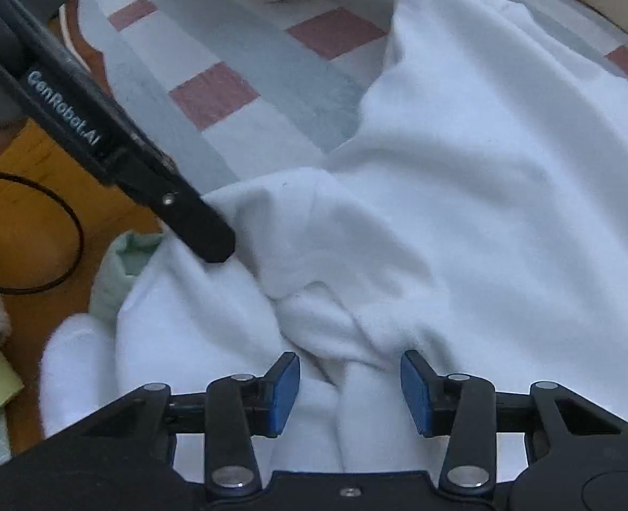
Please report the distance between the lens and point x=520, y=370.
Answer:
~18 cm.
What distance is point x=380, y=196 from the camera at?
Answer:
~22 cm.
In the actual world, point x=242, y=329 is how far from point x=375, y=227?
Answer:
~8 cm.
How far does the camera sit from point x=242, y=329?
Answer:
~18 cm.
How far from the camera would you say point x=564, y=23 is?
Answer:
~32 cm.
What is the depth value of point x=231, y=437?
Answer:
~7 cm.
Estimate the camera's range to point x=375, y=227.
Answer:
~19 cm.
